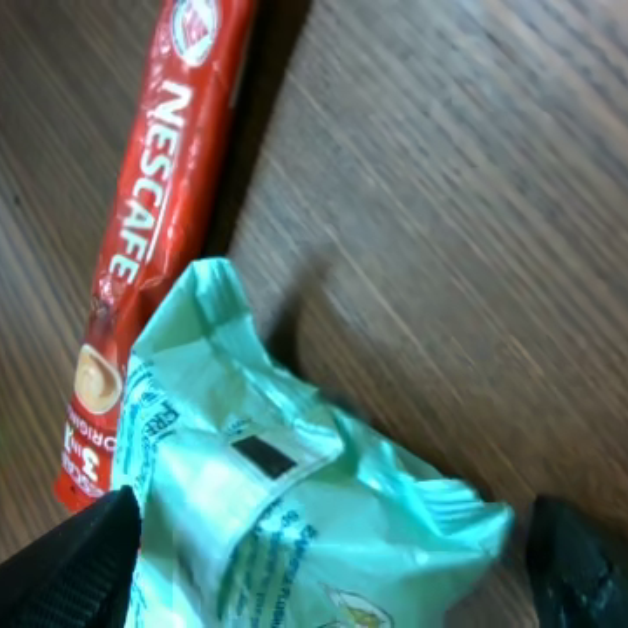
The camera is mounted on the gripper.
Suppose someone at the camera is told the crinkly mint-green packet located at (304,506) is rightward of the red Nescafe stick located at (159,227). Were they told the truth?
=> yes
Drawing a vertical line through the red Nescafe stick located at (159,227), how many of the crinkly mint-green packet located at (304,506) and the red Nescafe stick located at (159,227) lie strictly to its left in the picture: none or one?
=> none
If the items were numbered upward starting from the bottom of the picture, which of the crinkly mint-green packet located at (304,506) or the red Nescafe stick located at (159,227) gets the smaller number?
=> the crinkly mint-green packet
